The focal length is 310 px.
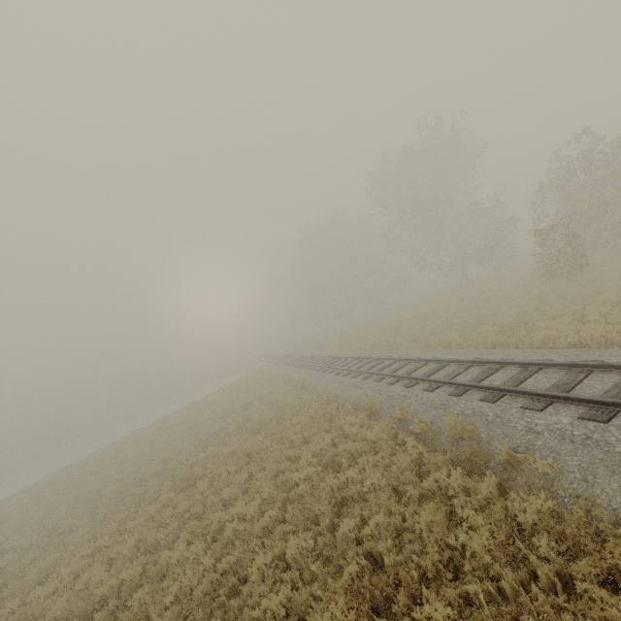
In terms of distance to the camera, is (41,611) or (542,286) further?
(542,286)

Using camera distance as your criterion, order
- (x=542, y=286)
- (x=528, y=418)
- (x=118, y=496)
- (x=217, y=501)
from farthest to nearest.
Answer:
1. (x=542, y=286)
2. (x=118, y=496)
3. (x=217, y=501)
4. (x=528, y=418)

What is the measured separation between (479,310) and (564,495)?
17164mm

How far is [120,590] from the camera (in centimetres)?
802

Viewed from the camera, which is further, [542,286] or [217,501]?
[542,286]

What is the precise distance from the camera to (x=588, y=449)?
5562 mm

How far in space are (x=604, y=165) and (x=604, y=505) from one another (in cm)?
2178

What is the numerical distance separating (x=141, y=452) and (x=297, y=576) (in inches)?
813

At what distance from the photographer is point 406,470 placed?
25.1ft

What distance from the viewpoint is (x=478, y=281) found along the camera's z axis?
1227 inches

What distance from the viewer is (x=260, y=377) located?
33875 mm

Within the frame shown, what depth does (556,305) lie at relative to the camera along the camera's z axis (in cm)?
1355

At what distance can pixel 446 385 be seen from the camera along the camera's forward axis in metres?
10.2

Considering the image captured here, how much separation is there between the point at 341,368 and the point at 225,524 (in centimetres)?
1107

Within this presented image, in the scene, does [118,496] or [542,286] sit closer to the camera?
[118,496]

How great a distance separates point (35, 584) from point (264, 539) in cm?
971

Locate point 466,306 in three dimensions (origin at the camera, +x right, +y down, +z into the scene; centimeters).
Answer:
(1150, -32, 2292)

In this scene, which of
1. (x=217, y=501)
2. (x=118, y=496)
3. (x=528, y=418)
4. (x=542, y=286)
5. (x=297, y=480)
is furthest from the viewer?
(x=542, y=286)

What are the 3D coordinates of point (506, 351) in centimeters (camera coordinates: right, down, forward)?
(717, 151, 1134)

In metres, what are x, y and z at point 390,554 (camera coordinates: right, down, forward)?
(1.41, 4.30, 5.47)

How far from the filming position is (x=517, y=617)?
4.10 meters
